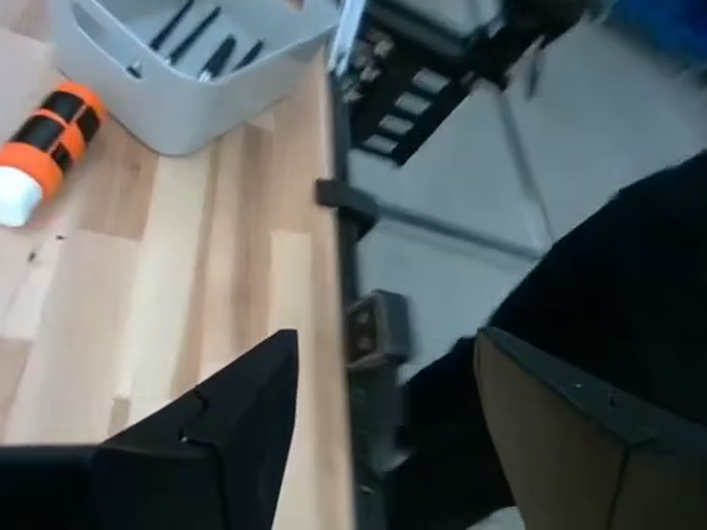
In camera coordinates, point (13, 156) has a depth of 10.5 inches.
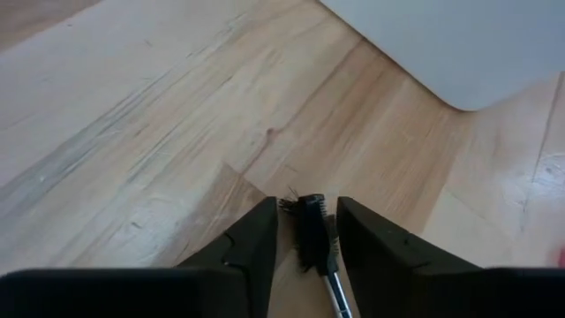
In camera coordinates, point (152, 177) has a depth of 3.3 inches.
